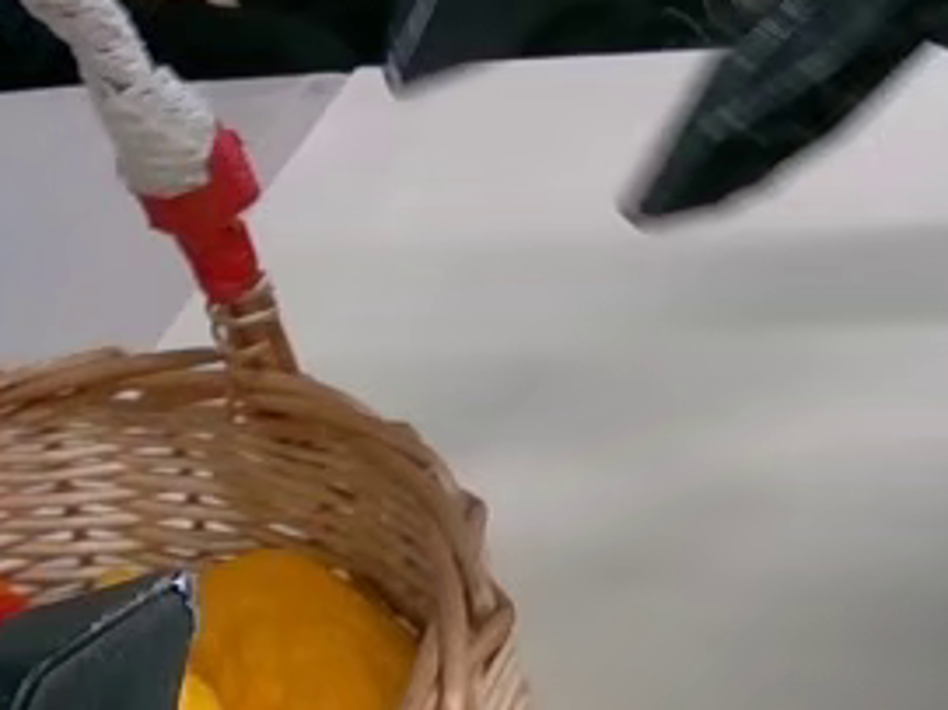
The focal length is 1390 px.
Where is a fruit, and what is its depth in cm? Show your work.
Pixel: (306, 655)
Edges: (225, 708), (392, 620)
Span in the image = sqrt((392 - 225)^2 + (708 - 620)^2) = 189 px
Real span ≈ 4.0 cm
Distance = focal length * real span / span in the image = 1390 * 4.0 / 189 = 29.4 cm
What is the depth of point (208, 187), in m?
0.275
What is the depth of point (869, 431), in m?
0.434
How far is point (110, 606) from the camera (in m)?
0.090
